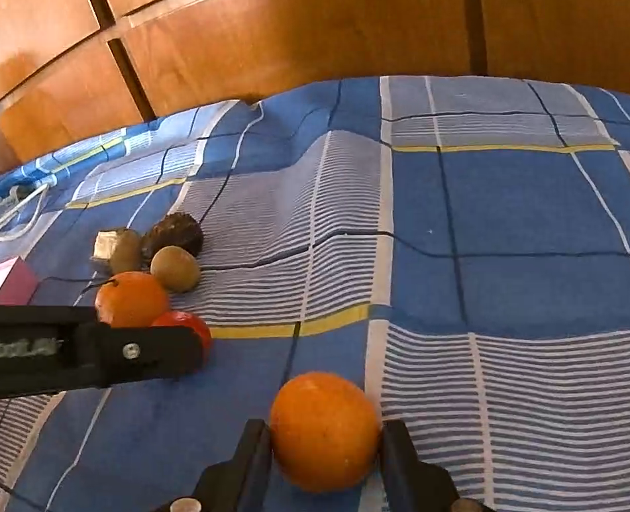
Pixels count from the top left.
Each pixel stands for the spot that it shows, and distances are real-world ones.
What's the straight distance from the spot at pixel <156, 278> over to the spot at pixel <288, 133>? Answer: 7.4 inches.
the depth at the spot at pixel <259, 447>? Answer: 3.8 inches.
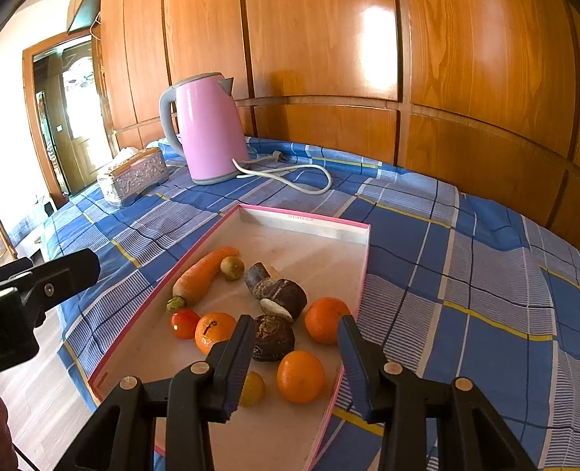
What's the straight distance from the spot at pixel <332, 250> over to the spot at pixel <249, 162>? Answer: 13.0 inches.
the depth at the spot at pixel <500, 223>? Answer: 12.0 inches.
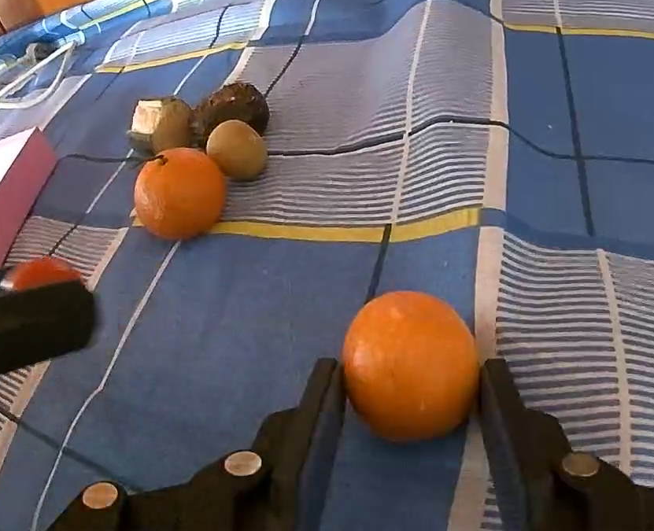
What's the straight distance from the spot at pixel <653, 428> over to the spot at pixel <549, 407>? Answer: 1.2 inches.
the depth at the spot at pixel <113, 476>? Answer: 5.4 inches.
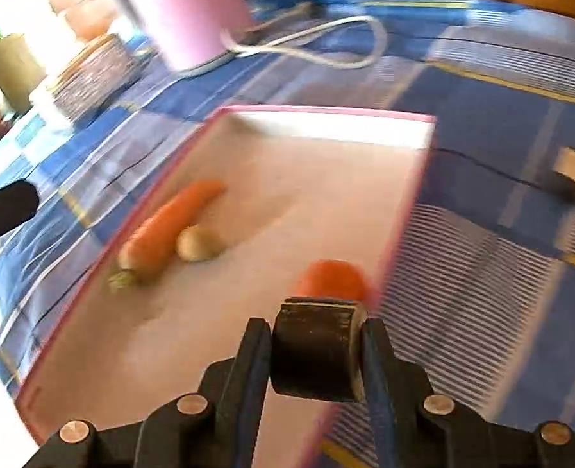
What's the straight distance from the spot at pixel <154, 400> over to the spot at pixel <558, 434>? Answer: 8.2 inches.
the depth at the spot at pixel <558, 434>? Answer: 2.4 inches.
